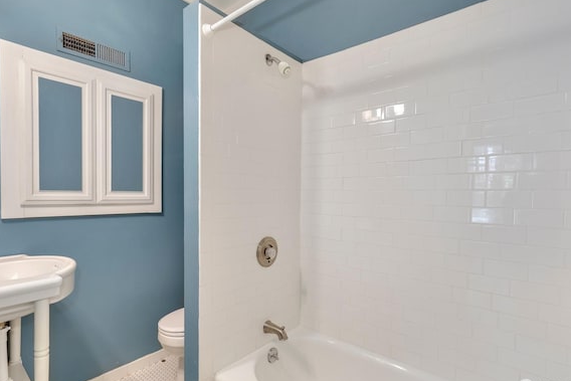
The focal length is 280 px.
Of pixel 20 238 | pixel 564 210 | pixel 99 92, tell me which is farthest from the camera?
pixel 99 92

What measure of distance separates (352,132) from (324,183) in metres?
0.37

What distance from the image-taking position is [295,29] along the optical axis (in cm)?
201

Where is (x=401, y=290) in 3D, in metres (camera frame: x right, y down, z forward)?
(0.64, 0.55, 1.61)

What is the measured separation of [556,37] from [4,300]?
244 cm

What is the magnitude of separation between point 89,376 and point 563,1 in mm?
3160

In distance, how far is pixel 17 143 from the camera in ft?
4.68

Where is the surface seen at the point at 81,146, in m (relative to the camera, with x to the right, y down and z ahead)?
(-1.25, -0.27, 1.67)

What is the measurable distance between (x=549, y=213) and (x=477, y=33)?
89 centimetres

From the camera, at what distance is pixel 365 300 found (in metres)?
1.73

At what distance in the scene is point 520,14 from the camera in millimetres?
1323

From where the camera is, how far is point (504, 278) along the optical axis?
1355 millimetres

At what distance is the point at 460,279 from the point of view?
1450 mm

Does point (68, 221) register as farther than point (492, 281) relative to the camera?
Yes

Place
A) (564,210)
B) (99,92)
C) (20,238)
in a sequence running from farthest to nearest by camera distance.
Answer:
1. (99,92)
2. (20,238)
3. (564,210)

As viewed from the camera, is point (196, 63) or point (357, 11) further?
point (357, 11)

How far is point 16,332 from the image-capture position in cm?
142

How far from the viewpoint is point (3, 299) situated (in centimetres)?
101

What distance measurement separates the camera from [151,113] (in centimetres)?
201

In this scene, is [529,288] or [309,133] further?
[309,133]

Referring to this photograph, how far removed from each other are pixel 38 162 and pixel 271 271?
146 cm

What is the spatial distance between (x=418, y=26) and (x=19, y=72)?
2.14 metres

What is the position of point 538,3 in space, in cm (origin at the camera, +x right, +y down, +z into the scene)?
(109, -81, 129)
